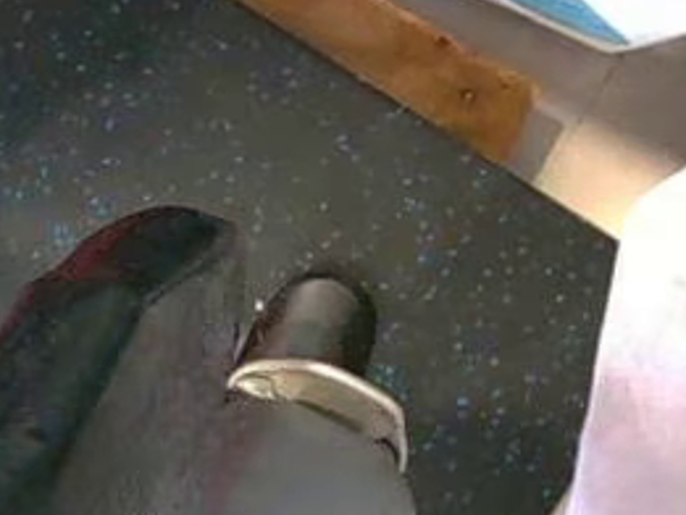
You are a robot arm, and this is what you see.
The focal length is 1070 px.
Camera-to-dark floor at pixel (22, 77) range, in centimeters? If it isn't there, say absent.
Approximately 65.9 centimetres.
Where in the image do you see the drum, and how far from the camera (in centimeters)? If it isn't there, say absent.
absent
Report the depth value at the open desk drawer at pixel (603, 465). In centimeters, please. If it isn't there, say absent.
absent
